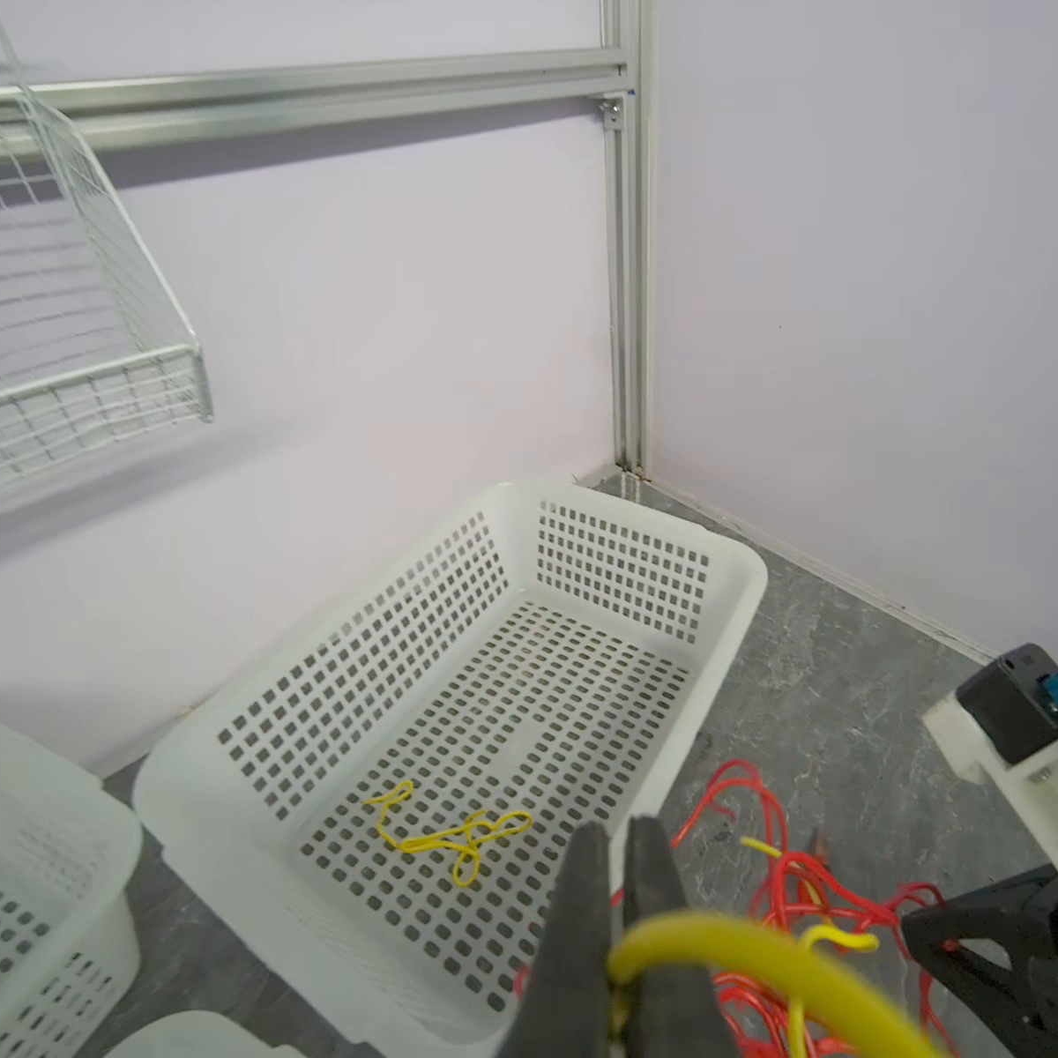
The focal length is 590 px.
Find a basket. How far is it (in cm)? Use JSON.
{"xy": [514, 674], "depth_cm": 49.3}
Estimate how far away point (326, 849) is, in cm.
38.7
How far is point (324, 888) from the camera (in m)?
0.368
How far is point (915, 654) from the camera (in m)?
0.502
